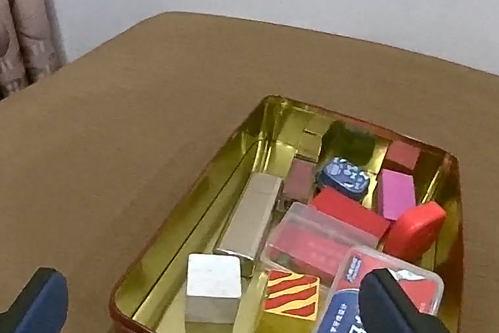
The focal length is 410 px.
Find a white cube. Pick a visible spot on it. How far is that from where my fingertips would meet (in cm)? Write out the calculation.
Where the fingertips would meet: pixel (209, 263), depth ≈ 13.1 cm
White cube: pixel (213, 295), depth ≈ 21.6 cm
Forward = object depth − fingertip depth = 21.6 − 13.1 = 8.5 cm
Right of the fingertips ≈ 0.2 cm
Down from the fingertips ≈ 4.1 cm
Total distance = √(forward² + right² + down²) = √(8.5² + 0.2² + 4.1²) = 9.4 cm
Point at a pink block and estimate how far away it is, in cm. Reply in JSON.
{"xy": [397, 193], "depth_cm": 29.9}
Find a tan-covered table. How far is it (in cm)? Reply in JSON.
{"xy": [58, 176], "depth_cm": 35.8}
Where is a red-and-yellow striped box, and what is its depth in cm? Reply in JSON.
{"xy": [292, 301], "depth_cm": 20.4}
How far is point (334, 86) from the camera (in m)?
0.501
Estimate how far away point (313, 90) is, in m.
0.492
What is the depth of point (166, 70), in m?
0.536
